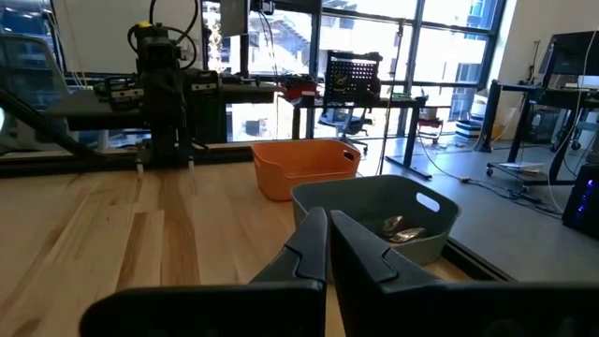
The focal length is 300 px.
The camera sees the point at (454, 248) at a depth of 40.8 centimeters.
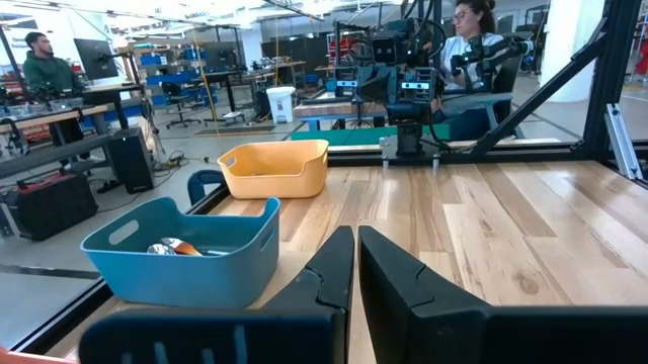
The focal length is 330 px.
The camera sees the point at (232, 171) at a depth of 66.6 centimeters.
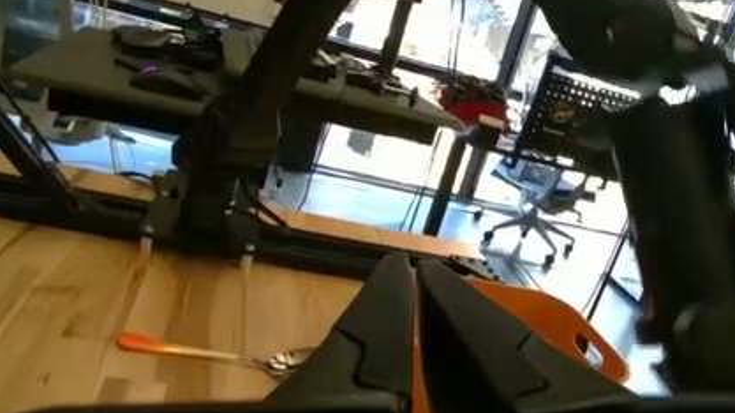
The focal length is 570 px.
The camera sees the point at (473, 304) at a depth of 8.3 centimeters.
